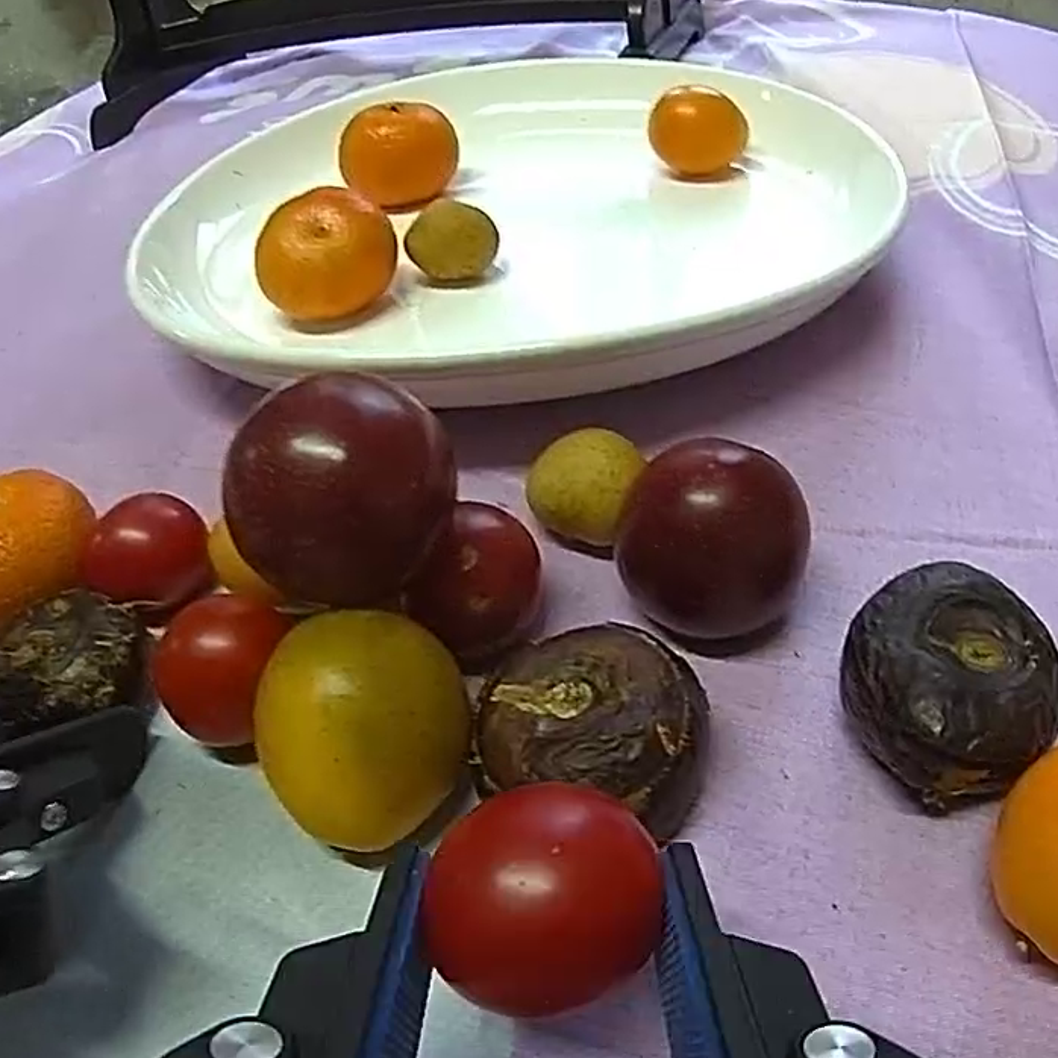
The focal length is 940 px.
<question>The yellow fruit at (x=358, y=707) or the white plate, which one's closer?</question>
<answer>The yellow fruit</answer>
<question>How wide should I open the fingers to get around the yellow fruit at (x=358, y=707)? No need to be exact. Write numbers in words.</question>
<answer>Four centimetres</answer>
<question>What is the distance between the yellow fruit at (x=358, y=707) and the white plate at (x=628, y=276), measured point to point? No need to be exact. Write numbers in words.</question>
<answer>Eighteen centimetres</answer>
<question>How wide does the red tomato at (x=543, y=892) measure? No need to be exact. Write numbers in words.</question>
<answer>Three centimetres</answer>
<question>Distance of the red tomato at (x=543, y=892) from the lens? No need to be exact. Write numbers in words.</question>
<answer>Ten centimetres</answer>
